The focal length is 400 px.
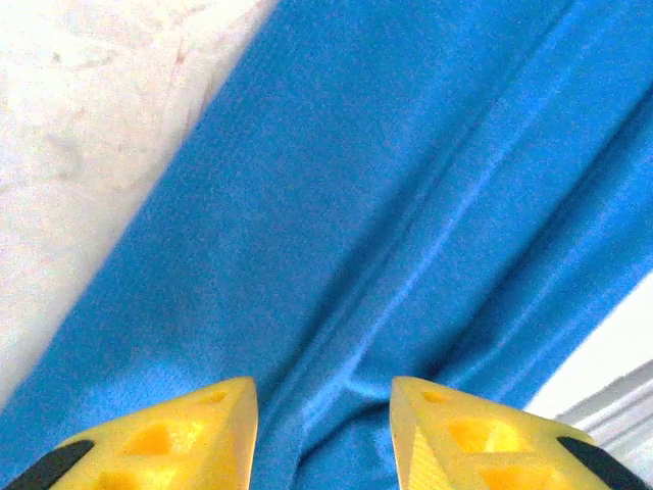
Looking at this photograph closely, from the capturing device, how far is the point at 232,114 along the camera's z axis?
10.0cm

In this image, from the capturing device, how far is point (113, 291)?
10.9 centimetres

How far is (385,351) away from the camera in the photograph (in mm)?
155

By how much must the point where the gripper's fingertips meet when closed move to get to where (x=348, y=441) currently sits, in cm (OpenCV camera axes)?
(1.1, 4.8, 7.7)

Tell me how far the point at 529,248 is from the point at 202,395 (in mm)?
137

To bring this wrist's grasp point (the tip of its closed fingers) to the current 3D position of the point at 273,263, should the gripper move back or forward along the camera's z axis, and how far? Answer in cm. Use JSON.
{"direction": "forward", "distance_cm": 3.0}

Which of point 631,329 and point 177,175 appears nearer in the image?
point 177,175

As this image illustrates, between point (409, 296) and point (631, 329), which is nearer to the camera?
point (409, 296)

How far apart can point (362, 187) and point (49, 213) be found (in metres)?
0.083

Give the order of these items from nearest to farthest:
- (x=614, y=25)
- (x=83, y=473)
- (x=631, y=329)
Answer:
(x=83, y=473)
(x=614, y=25)
(x=631, y=329)

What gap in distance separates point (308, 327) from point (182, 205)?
60 millimetres

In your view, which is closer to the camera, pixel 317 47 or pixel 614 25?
pixel 317 47

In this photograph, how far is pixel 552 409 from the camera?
22.6 centimetres

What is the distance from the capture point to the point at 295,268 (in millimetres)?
126

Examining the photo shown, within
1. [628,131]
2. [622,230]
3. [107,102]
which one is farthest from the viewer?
[622,230]

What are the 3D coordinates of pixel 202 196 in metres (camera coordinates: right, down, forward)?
(-0.031, -0.013, 0.107)

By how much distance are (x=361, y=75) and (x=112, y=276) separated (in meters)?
0.086

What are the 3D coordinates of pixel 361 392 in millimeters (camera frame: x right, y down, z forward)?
(16, 58, 157)

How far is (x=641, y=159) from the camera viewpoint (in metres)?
0.150

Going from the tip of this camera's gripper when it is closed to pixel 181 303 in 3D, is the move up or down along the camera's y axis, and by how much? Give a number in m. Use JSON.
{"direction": "up", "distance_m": 0.018}

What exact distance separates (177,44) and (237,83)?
15 millimetres

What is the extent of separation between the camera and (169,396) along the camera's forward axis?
12.9 cm

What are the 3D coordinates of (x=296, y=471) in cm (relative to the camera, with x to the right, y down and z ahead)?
(-1.0, 9.6, 16.9)

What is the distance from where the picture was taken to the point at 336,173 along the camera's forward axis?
0.384 feet

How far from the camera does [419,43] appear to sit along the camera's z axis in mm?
106

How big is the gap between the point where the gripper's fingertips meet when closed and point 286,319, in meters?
0.044
